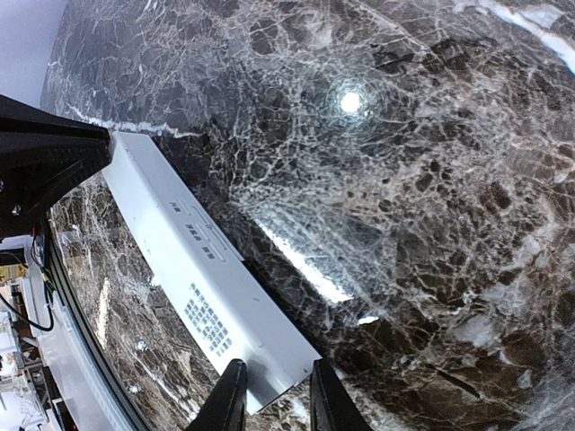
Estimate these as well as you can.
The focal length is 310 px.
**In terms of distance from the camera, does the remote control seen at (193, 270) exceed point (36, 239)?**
nope

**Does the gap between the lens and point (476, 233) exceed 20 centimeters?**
nope

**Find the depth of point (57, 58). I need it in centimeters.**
36.1

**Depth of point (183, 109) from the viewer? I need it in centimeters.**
14.6

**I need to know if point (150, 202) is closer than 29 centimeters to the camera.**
yep

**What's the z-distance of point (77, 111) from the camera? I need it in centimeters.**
26.2

